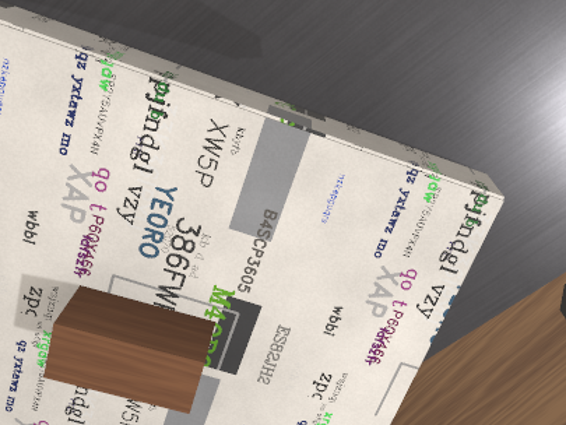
**Question:** Estimate the depth separation of the spot at pixel x=464, y=333 relative to the block seen at x=129, y=348.
[A] 47 mm
[B] 31 mm
**Answer:** A

**Question:** Guess how far the spot at pixel x=538, y=336 is from the lens.
[A] 62 mm
[B] 123 mm
[C] 243 mm
**Answer:** C

**Question:** Please report the distance between the lens and the book seen at x=132, y=207.
[A] 205 mm
[B] 124 mm
[C] 75 mm
[D] 339 mm
**Answer:** A

**Question:** I need the actual distance from the book seen at x=132, y=207 to the spot at pixel x=538, y=336, not the on-screen one.
[A] 158 mm
[B] 288 mm
**Answer:** A

